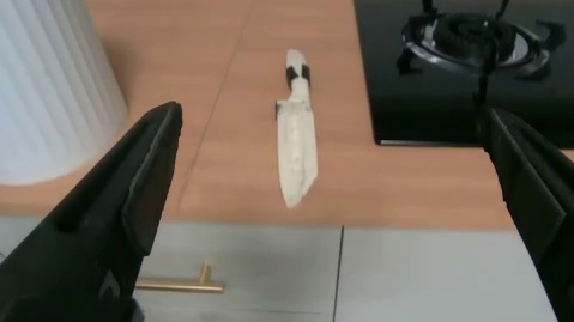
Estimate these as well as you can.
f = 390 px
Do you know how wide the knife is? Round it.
4 centimetres
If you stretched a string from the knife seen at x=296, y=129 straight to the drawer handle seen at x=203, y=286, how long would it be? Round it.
22 centimetres
